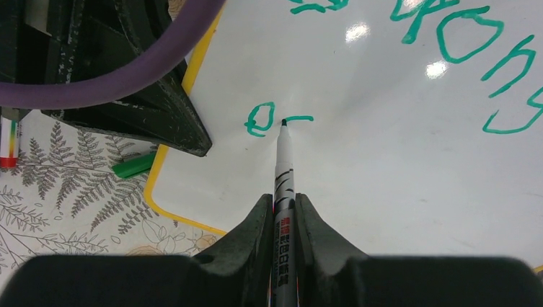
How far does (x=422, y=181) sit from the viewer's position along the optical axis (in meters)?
0.211

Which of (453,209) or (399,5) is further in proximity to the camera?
(453,209)

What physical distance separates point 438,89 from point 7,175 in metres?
0.304

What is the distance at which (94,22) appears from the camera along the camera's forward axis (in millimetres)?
138

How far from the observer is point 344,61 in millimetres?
156

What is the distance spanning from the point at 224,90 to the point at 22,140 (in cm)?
17.9

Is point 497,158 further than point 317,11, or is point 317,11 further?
point 497,158

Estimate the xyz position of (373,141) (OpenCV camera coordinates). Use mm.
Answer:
(63, -7, 190)

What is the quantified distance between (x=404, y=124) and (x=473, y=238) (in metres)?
0.146

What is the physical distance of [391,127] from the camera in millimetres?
182

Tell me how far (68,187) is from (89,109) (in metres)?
0.118

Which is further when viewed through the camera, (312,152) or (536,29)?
(312,152)

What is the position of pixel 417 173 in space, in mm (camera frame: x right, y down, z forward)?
(99, 13, 205)

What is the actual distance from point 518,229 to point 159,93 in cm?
28.4

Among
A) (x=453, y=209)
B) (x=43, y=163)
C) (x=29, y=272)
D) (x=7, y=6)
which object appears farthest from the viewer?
(x=43, y=163)

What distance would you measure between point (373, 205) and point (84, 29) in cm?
20.5

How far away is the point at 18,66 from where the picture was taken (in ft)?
0.433

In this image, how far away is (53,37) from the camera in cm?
13.0

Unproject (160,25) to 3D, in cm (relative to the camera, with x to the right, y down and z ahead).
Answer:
(-5.5, -6.3, 15.8)

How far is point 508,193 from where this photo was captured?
0.211m

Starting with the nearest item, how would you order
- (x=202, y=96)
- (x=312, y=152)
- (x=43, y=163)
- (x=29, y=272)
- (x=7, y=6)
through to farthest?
(x=29, y=272)
(x=7, y=6)
(x=202, y=96)
(x=312, y=152)
(x=43, y=163)

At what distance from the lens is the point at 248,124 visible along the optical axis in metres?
0.189

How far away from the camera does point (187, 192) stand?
23.7 centimetres
